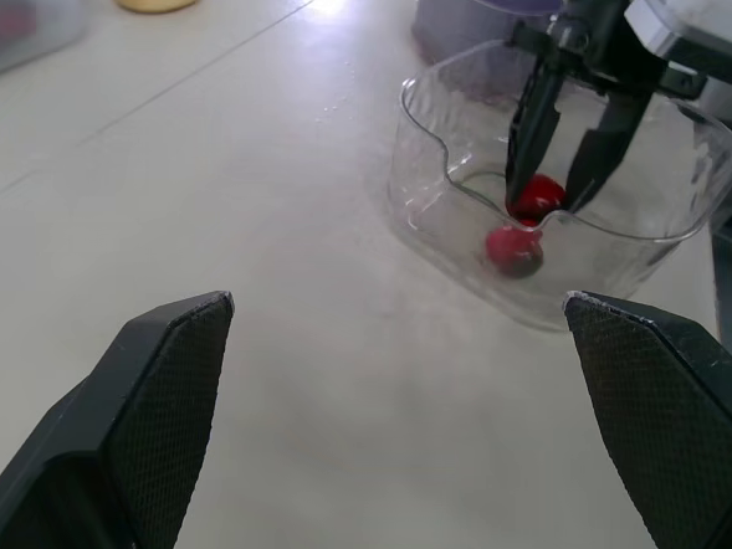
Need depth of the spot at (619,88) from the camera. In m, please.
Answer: 0.227 m, roughly.
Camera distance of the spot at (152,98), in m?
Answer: Its depth is about 0.346 m.
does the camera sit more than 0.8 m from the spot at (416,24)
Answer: No.
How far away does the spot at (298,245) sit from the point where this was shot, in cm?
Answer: Looks like 26.6 cm.
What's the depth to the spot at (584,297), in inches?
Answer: Estimated at 3.8 in.
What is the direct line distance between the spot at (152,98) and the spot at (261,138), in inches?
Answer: Approximately 3.6 in.
